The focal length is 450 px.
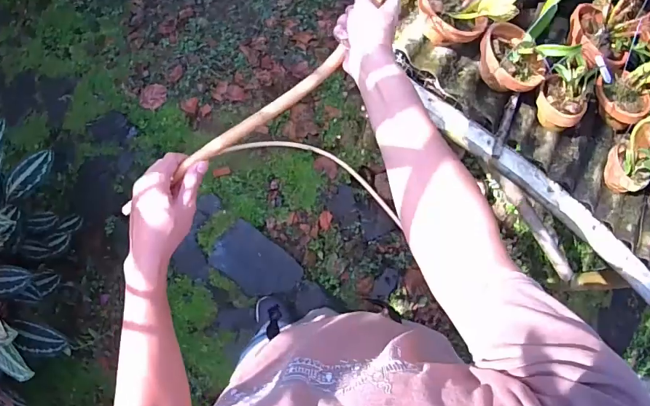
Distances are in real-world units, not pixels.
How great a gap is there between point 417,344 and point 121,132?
1.478 metres

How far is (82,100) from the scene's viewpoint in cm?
155.5

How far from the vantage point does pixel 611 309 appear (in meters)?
1.374

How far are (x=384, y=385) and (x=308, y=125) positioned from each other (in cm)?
138.2

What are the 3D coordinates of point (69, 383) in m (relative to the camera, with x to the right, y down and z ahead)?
(-0.925, 0.722, 1.407)

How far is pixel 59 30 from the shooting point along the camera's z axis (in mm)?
1590

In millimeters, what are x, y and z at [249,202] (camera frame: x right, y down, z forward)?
(-258, 0, 1527)

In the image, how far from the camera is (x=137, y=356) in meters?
0.443

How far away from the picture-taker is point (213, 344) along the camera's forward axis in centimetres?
140.0

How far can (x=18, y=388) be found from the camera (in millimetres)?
1371

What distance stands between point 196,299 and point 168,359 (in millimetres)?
1015

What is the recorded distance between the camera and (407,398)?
0.910 ft

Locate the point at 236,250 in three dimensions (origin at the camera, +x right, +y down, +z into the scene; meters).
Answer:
(-0.294, 0.163, 1.487)

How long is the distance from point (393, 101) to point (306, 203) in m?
1.067

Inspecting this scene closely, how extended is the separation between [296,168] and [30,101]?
114.8 centimetres

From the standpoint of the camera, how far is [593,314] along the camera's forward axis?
1360mm

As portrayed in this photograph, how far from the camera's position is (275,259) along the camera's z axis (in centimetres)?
148.7

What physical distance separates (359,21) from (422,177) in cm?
21.1
